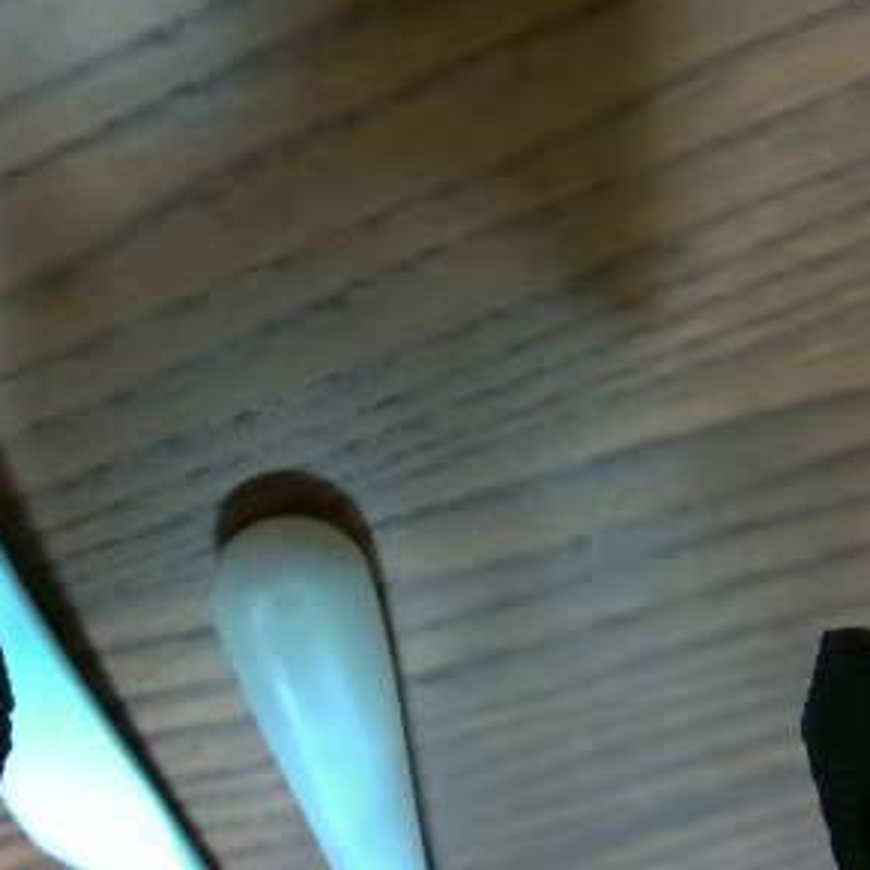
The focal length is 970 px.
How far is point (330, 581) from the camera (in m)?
0.129
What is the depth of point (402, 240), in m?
0.119
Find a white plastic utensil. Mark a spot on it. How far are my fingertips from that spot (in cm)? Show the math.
Where the fingertips would meet: pixel (390, 683), depth ≈ 9.5 cm
White plastic utensil: pixel (297, 605), depth ≈ 12.9 cm
Forward = object depth - fingertip depth = 12.9 - 9.5 = 3.4 cm
Right of the fingertips ≈ -1.2 cm
Down from the fingertips ≈ 0.2 cm
Distance = √(forward² + right² + down²) = √(3.4² + (-1.2)² + 0.2²) = 3.6 cm
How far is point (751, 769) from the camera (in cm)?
15.6
